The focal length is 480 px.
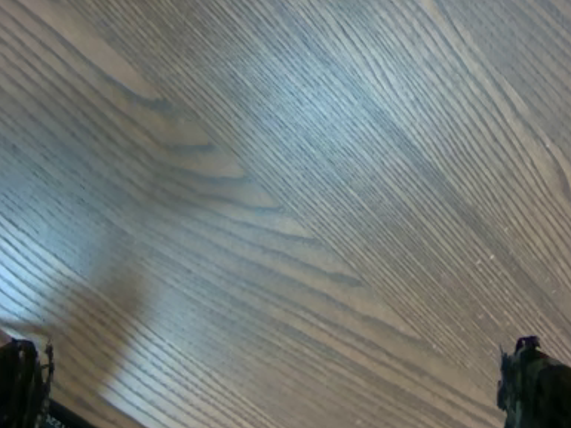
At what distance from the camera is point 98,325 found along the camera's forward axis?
32.2 cm

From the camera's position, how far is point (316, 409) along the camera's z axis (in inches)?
14.55

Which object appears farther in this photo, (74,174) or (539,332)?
(539,332)

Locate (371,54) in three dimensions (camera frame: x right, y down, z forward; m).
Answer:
(0.054, -0.100, 0.298)

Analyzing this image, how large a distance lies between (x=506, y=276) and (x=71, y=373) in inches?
12.55

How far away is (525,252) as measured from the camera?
0.36m

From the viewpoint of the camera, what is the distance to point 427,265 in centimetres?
34.9

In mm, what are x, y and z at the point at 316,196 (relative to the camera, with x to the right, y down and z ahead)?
(20, -12, 320)

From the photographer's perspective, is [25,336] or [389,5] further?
[25,336]

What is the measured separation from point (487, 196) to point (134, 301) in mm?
253

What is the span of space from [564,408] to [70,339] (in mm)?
311

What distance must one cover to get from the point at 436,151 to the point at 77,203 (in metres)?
0.23

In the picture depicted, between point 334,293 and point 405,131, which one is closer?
point 405,131

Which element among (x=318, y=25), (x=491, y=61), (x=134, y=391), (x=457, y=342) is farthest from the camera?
(x=457, y=342)

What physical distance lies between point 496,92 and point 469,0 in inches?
2.44

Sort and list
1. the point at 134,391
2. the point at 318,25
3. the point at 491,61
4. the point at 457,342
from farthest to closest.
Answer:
the point at 457,342, the point at 134,391, the point at 491,61, the point at 318,25

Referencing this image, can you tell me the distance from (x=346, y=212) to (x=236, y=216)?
74 mm

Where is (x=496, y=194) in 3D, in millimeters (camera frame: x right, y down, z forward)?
(149, -14, 341)

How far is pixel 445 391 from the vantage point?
1.262 feet

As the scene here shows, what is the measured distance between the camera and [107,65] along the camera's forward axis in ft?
0.90

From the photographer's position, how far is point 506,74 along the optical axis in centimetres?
31.6

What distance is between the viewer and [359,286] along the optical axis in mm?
345

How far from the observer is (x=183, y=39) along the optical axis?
27.8 cm
